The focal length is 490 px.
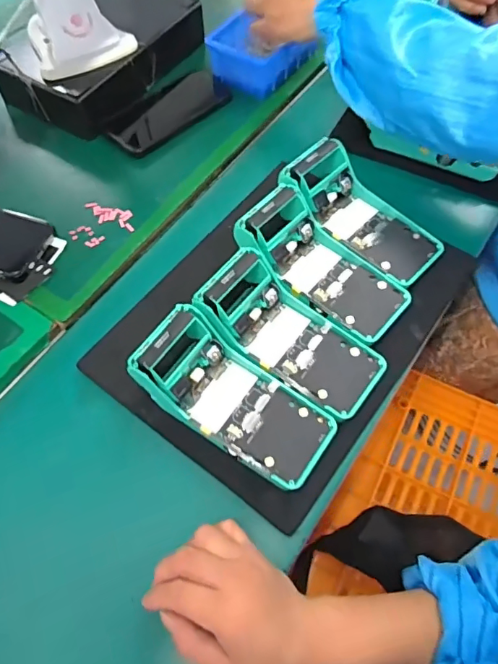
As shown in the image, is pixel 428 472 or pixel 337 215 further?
pixel 428 472

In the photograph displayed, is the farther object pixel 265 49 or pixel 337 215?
pixel 265 49

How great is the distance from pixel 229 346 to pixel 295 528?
16.2cm

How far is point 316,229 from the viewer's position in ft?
1.681

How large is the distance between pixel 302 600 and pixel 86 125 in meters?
0.551

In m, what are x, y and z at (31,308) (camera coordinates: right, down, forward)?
(-0.219, -0.023, 0.484)

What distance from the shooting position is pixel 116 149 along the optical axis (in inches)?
23.57

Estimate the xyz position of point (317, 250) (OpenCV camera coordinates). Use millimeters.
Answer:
(71, -84, 519)

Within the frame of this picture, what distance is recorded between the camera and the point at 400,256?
514 millimetres

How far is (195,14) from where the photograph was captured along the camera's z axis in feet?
2.225

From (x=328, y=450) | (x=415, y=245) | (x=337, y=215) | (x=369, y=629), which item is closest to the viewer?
(x=369, y=629)

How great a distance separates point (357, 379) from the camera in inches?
17.16

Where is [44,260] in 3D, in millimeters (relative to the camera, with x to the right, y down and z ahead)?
(-217, -76, 513)

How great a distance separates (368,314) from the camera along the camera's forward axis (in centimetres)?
47.3

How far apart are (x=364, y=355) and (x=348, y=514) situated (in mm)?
322

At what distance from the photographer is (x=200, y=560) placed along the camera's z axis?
33.3 cm

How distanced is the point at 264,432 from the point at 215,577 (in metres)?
0.127

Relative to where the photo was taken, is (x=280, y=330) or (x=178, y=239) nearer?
(x=280, y=330)

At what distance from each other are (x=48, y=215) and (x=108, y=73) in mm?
200

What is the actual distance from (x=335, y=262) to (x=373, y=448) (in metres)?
0.334

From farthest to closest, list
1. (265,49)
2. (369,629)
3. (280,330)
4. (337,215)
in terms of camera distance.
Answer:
(265,49)
(337,215)
(280,330)
(369,629)

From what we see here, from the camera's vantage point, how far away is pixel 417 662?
336mm

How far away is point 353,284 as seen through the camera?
1.611ft
